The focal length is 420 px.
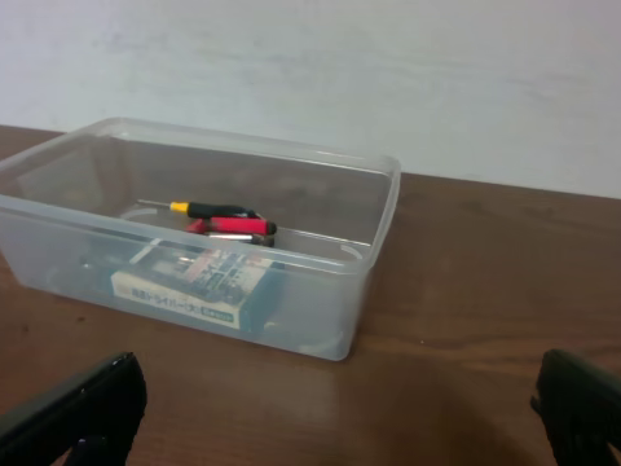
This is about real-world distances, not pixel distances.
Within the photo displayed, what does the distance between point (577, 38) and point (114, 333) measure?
0.577 meters

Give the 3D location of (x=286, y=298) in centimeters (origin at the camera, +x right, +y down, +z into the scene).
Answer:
(-1.5, 4.3, 27.8)

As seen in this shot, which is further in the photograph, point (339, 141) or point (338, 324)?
point (339, 141)

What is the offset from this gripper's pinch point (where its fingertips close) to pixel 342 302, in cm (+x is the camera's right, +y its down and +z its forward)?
(1.6, 0.9, 17.1)

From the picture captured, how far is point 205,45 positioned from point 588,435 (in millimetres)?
606

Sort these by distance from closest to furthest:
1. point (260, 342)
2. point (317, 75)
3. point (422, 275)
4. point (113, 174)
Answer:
point (260, 342) → point (422, 275) → point (113, 174) → point (317, 75)

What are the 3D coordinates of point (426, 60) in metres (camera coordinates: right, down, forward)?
(0.147, -0.219, 0.522)

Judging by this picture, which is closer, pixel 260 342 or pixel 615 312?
pixel 260 342

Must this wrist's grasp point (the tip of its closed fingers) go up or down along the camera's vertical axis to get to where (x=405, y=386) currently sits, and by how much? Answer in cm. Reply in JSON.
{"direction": "down", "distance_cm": 7.4}

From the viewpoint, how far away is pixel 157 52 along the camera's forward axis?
0.590m

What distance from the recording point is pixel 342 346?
0.298m

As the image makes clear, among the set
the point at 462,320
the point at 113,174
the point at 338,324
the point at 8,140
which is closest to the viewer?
the point at 338,324

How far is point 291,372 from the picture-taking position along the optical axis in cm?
30.3

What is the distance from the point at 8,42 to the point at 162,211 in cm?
39.8

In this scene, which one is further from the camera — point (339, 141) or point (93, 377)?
point (339, 141)

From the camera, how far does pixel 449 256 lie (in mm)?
428

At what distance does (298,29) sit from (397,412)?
0.465 m

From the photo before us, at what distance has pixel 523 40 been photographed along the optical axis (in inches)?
19.24

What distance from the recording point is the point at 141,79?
2.021ft

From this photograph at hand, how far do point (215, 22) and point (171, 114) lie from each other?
6.06 inches

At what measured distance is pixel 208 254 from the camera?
27.6 centimetres

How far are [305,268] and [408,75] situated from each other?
0.384 m

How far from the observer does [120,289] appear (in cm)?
33.1

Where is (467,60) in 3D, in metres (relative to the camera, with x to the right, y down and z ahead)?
(0.197, -0.216, 0.512)

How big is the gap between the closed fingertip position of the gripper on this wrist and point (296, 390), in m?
0.208

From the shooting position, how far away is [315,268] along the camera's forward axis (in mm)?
253

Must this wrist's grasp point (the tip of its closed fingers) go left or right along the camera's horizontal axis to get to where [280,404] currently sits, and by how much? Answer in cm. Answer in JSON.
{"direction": "left", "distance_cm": 2.5}
